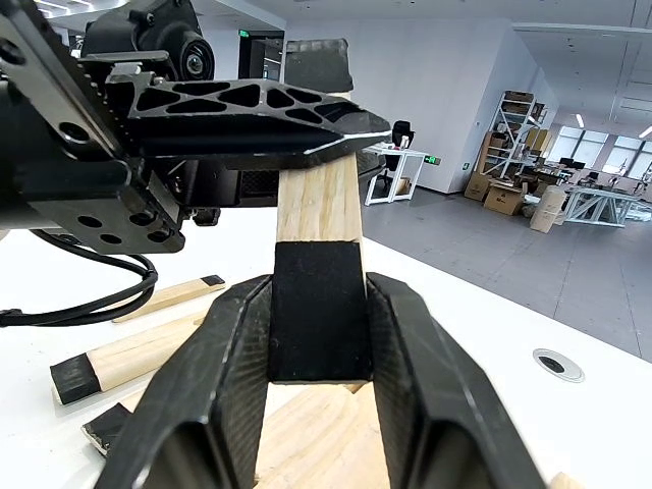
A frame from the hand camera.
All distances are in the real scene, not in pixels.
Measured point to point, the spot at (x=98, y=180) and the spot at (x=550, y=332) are 563 millimeters apart.
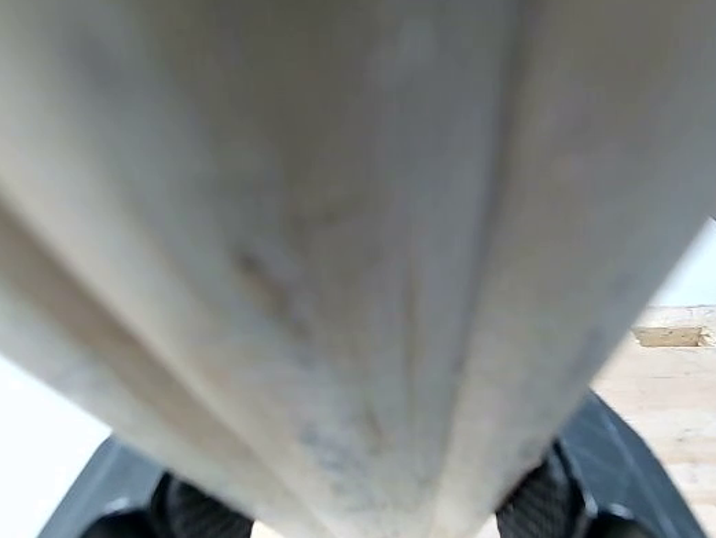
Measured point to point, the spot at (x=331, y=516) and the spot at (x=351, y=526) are 4 millimeters apart.
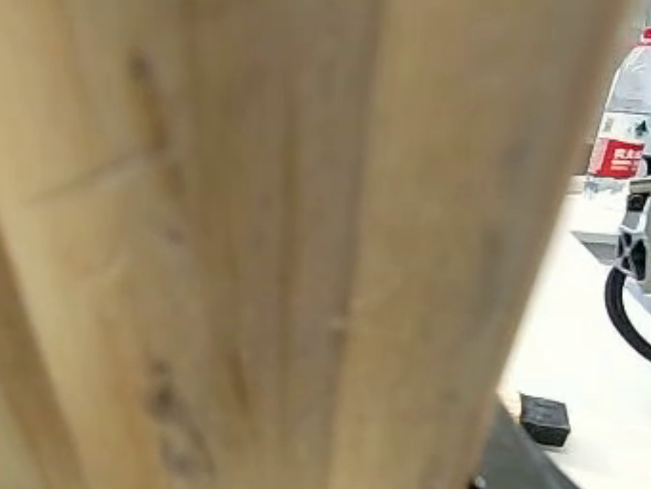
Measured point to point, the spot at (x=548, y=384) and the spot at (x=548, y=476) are 382 millimeters apart.
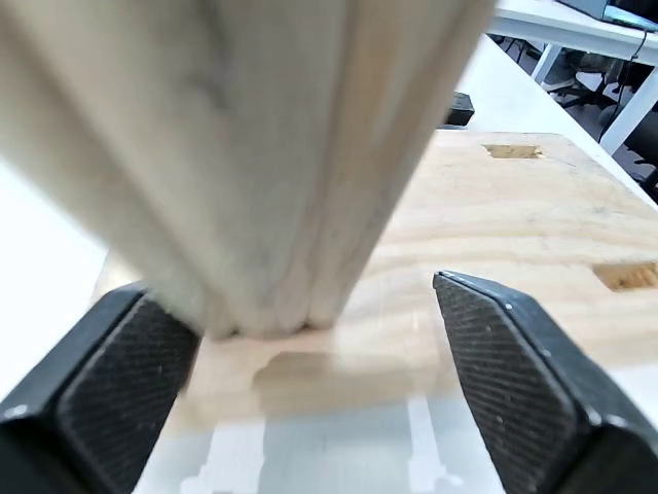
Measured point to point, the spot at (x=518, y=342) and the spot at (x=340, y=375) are 48 millimeters apart.
